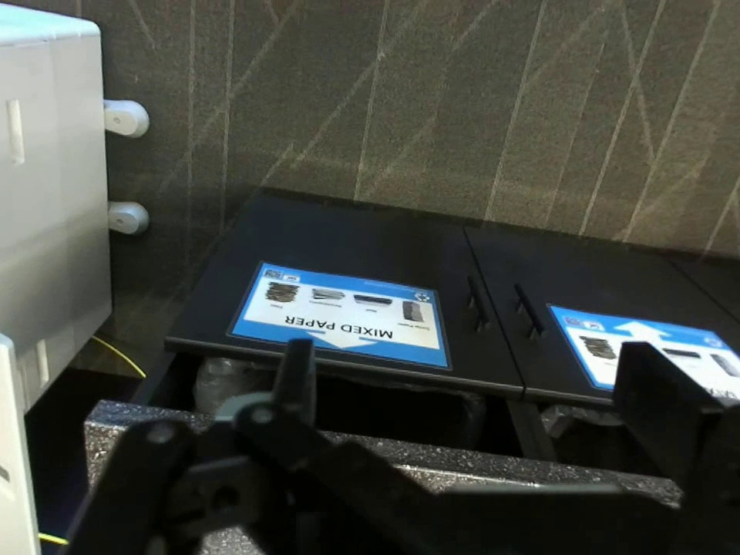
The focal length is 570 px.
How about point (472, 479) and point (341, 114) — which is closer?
point (472, 479)

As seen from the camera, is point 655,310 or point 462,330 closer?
point 462,330

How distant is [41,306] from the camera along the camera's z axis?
1.081 m

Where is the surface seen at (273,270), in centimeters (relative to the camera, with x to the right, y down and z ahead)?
(-15.3, -1.2, 88.9)

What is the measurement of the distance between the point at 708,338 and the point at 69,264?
1.191 meters

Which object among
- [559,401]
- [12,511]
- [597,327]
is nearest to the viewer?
[12,511]

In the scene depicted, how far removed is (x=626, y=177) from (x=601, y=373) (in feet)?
1.981

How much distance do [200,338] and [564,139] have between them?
0.854 meters

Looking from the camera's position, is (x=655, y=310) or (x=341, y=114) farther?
(x=341, y=114)

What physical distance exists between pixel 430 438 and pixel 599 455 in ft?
0.696

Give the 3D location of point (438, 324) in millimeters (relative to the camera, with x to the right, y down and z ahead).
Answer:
(98, 68, 807)

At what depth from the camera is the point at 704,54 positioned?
1.088 metres

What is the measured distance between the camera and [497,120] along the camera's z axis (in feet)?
3.826

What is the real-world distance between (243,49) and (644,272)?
0.911 meters

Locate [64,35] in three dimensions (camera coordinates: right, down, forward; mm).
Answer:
(-542, -429, 995)

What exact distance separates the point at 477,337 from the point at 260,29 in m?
0.759

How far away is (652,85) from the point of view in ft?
3.667

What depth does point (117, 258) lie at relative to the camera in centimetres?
137.5

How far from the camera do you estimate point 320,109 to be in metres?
1.179

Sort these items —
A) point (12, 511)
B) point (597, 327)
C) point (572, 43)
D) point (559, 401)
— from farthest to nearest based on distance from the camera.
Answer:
point (572, 43) → point (597, 327) → point (559, 401) → point (12, 511)

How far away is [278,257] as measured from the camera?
3.082ft

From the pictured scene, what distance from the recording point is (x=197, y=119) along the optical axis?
1.207 metres

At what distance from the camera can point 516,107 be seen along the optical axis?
1152mm
